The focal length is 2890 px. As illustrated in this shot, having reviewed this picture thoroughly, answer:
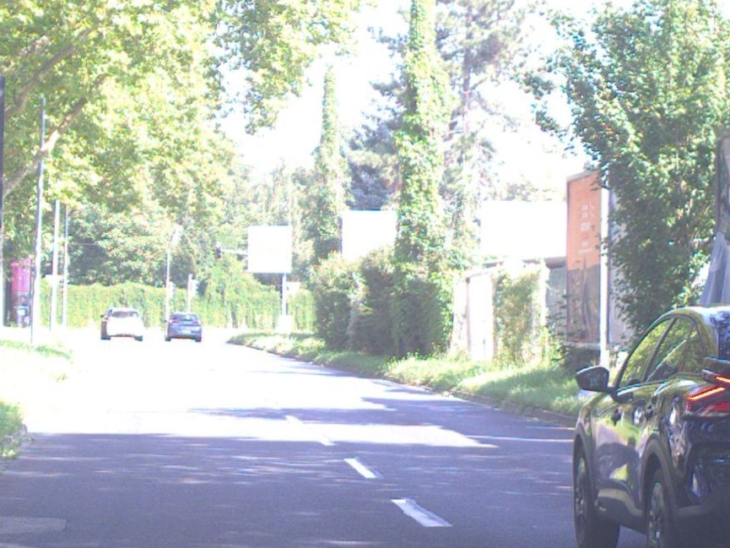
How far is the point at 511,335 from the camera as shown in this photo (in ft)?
192

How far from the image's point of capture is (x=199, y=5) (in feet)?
178

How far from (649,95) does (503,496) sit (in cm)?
1516

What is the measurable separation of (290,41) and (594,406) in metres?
20.5

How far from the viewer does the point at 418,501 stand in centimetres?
2197

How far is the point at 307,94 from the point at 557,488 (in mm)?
35169

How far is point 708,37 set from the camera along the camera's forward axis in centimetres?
3517

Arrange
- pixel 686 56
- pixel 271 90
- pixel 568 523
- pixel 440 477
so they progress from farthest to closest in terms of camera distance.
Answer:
pixel 271 90, pixel 686 56, pixel 440 477, pixel 568 523

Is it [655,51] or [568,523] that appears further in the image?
[655,51]

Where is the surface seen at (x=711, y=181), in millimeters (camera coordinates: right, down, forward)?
(4239, -1130, 35731)

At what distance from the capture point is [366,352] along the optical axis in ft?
257

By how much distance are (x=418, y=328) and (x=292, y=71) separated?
10988mm

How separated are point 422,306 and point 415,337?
6.68 m

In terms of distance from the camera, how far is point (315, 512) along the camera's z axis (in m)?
20.6

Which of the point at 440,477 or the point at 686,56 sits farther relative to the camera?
the point at 686,56

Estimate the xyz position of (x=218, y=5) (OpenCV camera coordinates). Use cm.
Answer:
(-277, -502, 5452)

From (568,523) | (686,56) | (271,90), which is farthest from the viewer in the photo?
(271,90)

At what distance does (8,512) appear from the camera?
2013 cm

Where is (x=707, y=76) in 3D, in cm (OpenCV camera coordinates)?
(414, -237, 3518)

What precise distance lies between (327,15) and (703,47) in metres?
24.3

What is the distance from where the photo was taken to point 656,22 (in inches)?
1405

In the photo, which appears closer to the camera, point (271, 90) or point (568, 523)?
point (568, 523)

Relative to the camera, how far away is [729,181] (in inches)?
1399
